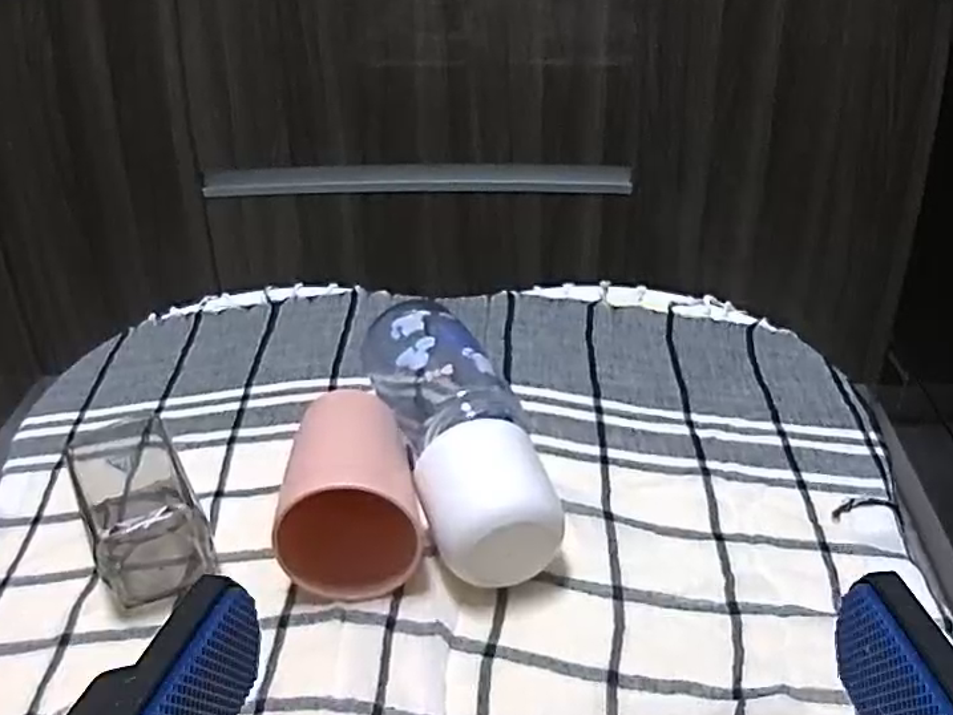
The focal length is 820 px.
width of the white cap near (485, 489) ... 6.2 centimetres.
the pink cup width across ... 6.5 centimetres.
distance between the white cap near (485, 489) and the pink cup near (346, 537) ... 8.5 centimetres.
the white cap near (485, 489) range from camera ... 38.7 centimetres.
